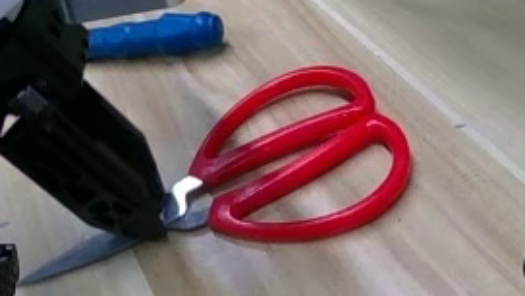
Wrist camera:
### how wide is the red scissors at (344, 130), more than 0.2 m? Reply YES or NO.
NO.

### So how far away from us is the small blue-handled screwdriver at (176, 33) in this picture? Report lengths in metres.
Approximately 0.388 m.

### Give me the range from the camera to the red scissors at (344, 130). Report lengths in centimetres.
About 32.3 cm from the camera.

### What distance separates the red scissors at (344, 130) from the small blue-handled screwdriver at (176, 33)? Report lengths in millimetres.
112 mm

